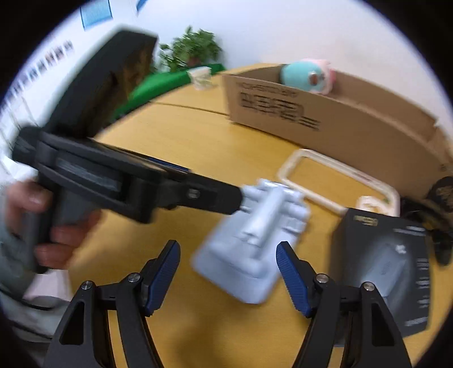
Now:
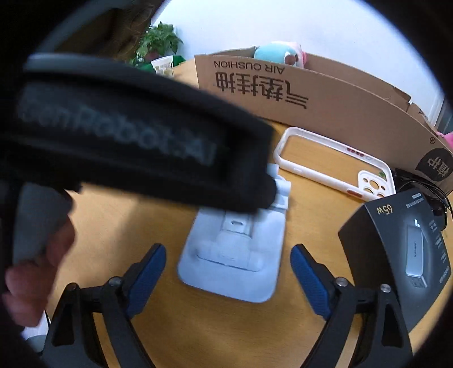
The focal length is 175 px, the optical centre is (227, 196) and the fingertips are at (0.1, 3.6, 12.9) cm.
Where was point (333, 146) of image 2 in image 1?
[341, 170]
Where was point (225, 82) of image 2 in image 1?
[248, 102]
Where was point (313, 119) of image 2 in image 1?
[325, 142]
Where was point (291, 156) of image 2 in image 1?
[298, 177]
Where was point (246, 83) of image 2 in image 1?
[265, 105]
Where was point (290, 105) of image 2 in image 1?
[303, 127]
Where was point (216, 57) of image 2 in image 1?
[240, 79]
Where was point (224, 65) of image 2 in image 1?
[247, 86]
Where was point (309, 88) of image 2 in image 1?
[321, 112]
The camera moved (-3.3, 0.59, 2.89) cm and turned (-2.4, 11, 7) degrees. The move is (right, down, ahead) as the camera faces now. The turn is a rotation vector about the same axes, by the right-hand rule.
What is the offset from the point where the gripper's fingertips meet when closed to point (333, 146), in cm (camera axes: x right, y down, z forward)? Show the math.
In image 1: (341, 170)
Lens distortion: large, but it mostly cancels out here
Corrected for the turn = (341, 170) rotated by (2.4, -11, -7) degrees = (295, 155)
Shift in x = 295 − 333 = -38 px
Pixels from centre = 295 − 227 = 68 px
Depth = (focal length × move right − pixels from centre × move ahead) ÷ shift = (175 × (-3.3) − 68 × 2.89) ÷ (-38) = (-577.5 − 196.52) ÷ (-38) = -774.02 ÷ (-38) = 20.4 cm
Right of the camera ≈ 14.8 cm
Down from the camera ≈ -6.9 cm
Offset = (right, down, depth) − fingertips = (14.8, -6.9, 20.4) − (0.1, 3.6, 12.9) = (14.7, -10.5, 7.5) cm
Between the fingers? no
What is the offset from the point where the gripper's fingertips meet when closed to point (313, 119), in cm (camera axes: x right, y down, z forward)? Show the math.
In image 1: (325, 142)
Lens distortion: large, but it mostly cancels out here
Corrected for the turn = (325, 142) rotated by (2.4, -11, -7) degrees = (279, 130)
Shift in x = 279 − 313 = -34 px
Pixels from centre = 279 − 227 = 52 px
Depth = (focal length × move right − pixels from centre × move ahead) ÷ shift = (175 × (-3.3) − 52 × 2.89) ÷ (-34) = (-577.5 − 150.28) ÷ (-34) = -727.78 ÷ (-34) = 21.4 cm
Right of the camera ≈ 12.5 cm
Down from the camera ≈ -11.1 cm
Offset = (right, down, depth) − fingertips = (12.5, -11.1, 21.4) − (0.1, 3.6, 12.9) = (12.4, -14.7, 8.5) cm
Between the fingers? no
